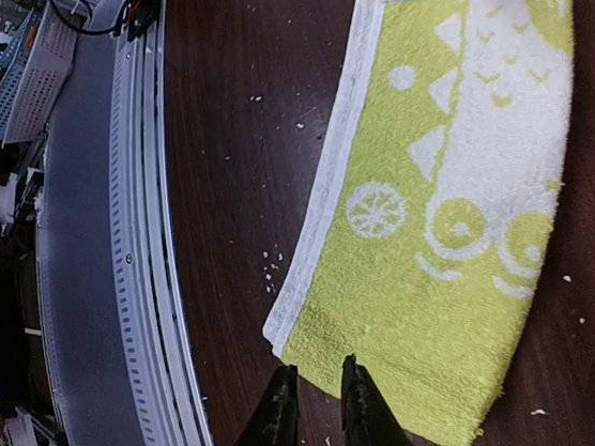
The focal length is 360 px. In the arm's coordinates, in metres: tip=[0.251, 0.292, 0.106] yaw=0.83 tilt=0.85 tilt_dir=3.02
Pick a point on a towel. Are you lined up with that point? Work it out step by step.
Towel: at (412, 277)
Spot straight below the gripper: (417, 334)
Gap right in the picture ≈ -0.002 m
Gap up in the picture ≈ 0.028 m
Picture right, in the arm's axes = (cos(yaw), sin(yaw)) = (cos(0.83), sin(0.83)) = (0.675, 0.738)
Picture up, in the arm's axes = (-sin(yaw), cos(yaw)) = (-0.738, 0.675)
Move = gap right * picture right + gap up * picture up = -0.002 * (0.675, 0.738) + 0.028 * (-0.738, 0.675) = (-0.022, 0.017) m
New position = tip + move = (0.251, 0.292) + (-0.022, 0.017) = (0.229, 0.309) m
Distance to move = sqrt((-0.022)^2 + 0.017^2) = 0.028 m
Lined up (within 0.02 m)? 0.028 >= 0.02, so no
